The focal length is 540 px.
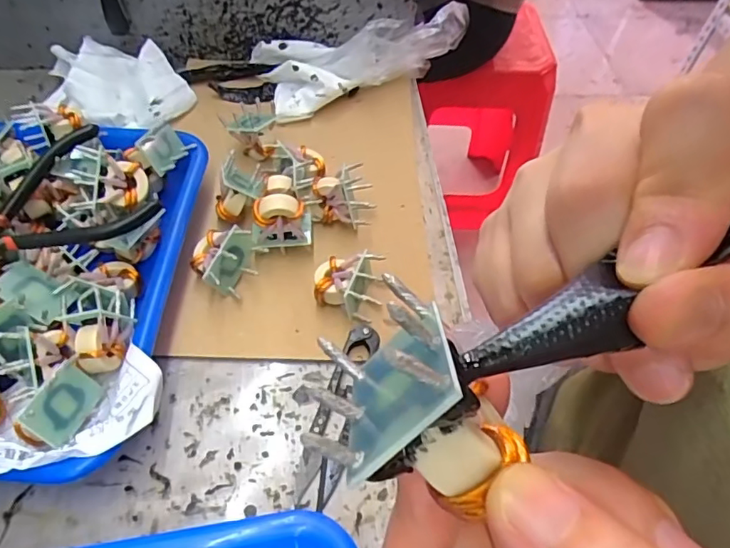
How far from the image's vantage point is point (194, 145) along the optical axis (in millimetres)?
374

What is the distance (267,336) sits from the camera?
0.321m

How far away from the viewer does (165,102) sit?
42.1 centimetres

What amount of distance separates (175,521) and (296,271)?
16.2 cm

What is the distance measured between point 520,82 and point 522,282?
920 mm

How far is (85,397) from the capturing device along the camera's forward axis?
0.270 m

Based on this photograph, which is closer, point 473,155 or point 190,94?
point 190,94

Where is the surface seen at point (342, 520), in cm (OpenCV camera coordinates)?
(-1.1, 12.2, 26.7)

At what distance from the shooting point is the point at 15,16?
433 mm

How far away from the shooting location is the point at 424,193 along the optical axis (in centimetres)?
40.9

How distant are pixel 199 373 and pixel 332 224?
0.137 metres

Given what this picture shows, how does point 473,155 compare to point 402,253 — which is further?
point 473,155

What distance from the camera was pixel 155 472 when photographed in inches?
10.69

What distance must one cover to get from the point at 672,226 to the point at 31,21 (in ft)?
1.696

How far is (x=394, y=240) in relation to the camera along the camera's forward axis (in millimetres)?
375

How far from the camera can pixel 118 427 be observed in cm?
24.9

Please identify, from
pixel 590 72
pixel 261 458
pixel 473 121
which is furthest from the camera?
pixel 590 72

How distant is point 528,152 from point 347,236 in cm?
80.7

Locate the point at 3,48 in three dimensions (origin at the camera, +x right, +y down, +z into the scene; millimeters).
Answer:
(-318, -199, 456)

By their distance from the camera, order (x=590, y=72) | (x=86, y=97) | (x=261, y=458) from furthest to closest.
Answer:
(x=590, y=72) > (x=86, y=97) > (x=261, y=458)

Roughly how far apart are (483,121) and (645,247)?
4.284 feet

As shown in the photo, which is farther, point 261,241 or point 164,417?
point 261,241

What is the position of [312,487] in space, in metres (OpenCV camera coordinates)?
(-0.027, 0.109, 0.274)
